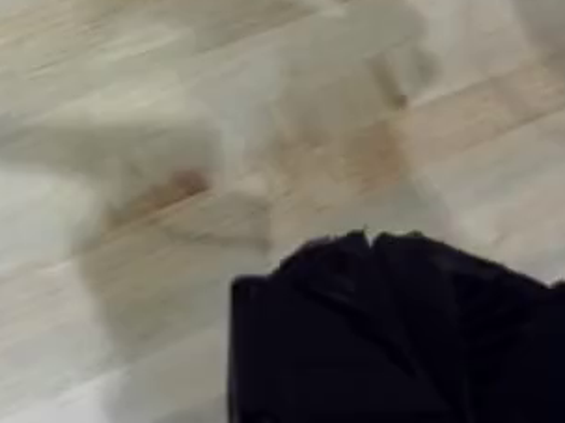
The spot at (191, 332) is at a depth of 47.6 centimeters.
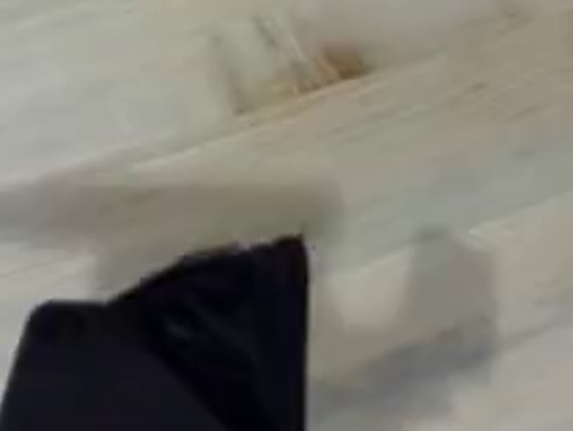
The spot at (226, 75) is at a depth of 50.2 centimeters.
